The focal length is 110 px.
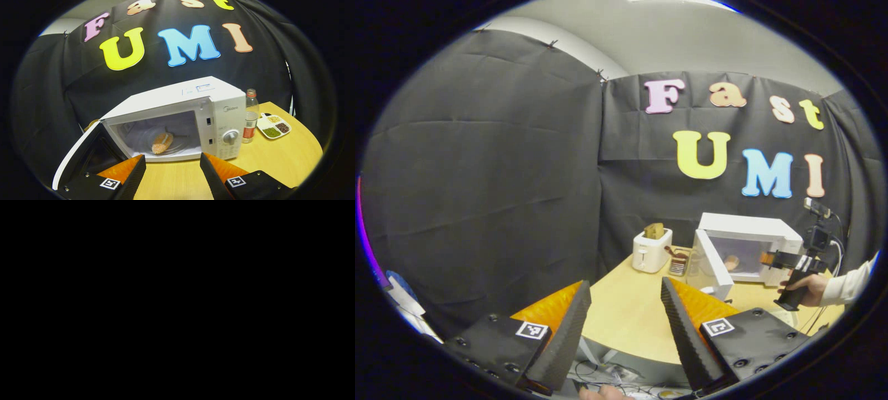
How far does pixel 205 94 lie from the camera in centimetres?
24.6

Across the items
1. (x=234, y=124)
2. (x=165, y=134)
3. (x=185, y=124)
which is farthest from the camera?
(x=185, y=124)

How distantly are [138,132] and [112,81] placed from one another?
0.40 m

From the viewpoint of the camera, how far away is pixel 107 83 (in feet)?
1.93

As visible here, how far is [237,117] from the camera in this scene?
21.5 cm

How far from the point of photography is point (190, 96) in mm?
260

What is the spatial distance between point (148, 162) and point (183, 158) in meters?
0.14

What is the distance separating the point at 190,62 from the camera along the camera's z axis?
589 millimetres

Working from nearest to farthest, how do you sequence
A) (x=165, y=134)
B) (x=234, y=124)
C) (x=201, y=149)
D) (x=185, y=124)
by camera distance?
(x=234, y=124) → (x=201, y=149) → (x=165, y=134) → (x=185, y=124)

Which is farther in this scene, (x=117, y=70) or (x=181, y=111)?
(x=117, y=70)

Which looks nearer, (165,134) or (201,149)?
(201,149)

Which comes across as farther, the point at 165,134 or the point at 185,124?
the point at 185,124

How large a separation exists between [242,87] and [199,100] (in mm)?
574

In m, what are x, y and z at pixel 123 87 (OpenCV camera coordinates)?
(-0.329, -0.097, 0.603)

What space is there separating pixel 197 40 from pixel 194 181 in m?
0.75

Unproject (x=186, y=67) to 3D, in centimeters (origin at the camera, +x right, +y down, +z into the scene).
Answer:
(5.0, -21.1, 59.4)

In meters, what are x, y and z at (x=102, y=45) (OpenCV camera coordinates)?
(-0.482, -0.432, 0.506)

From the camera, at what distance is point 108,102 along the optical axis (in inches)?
24.53

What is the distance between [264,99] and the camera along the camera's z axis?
59.8 cm

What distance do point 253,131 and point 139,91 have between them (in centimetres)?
61.7

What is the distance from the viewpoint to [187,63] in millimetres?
589

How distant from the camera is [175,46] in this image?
1.841 ft

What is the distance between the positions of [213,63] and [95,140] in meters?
0.68
